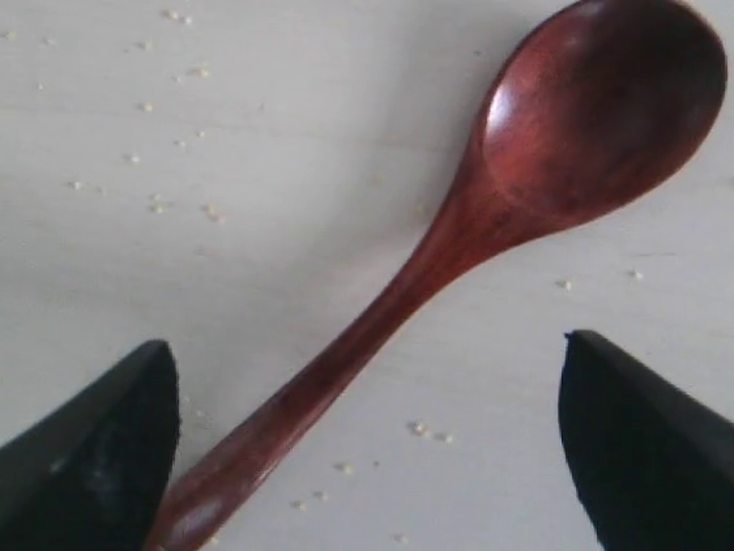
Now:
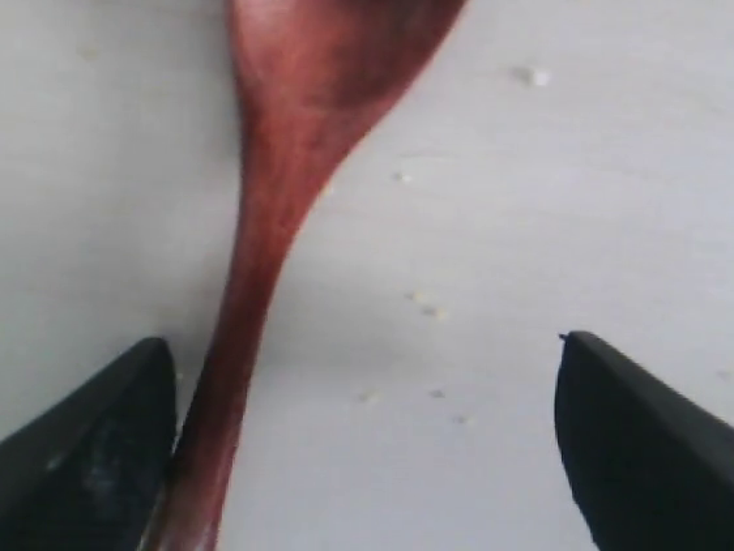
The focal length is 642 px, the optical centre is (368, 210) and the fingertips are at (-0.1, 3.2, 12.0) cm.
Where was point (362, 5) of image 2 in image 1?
[586, 141]
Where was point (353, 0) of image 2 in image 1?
[580, 134]
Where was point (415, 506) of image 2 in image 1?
out of view
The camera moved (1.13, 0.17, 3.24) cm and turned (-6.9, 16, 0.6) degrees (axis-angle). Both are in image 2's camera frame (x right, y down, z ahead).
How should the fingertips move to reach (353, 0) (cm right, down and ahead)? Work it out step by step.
Match in image 1: (580, 134)
Lens distortion: small
Without the rotation = (580, 134) rotated by (6.9, -16, -0.6) degrees = (395, 58)
Disparity in y = 58 − 0 = 58 px
Pixels from centre = 58 − 210 = -152 px
Depth = (focal length × move down − pixels from centre × move ahead) ÷ disparity = (642 × 0.17 − (-152) × 3.24) ÷ 58 = (109.14 − (-492.48)) ÷ 58 = 601.62 ÷ 58 = 10.4 cm
Right of the camera = (x − centre x) × depth ÷ focal length = (353 − 368) × 10.4 ÷ 642 = -0.2 cm
Down from the camera = (y − centre y) × depth ÷ focal length = (0 − 210) × 10.4 ÷ 642 = -3.4 cm
From the fingertips = (right, down, depth) − fingertips = (-0.2, -3.4, 10.4) − (-0.1, 3.2, 12.0) = (-0.1, -6.6, -1.6) cm
If I closed now, would that point be between the fingertips? no
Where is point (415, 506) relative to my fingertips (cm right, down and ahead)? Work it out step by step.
Match in image 1: out of view, so can't triangulate
Depth ≈ 13.8 cm
Right of the camera = (x − centre x) × depth ÷ focal length = (415 − 368) × 13.8 ÷ 642 = 1.0 cm
Down from the camera = (y − centre y) × depth ÷ focal length = (506 − 210) × 13.8 ÷ 642 = 6.4 cm
From the fingertips = (right, down, depth) − fingertips = (1.0, 6.4, 13.8) − (-0.1, 3.2, 12.0) = (1.1, 3.2, 1.8) cm
If I closed now, would that point be between the fingertips? no
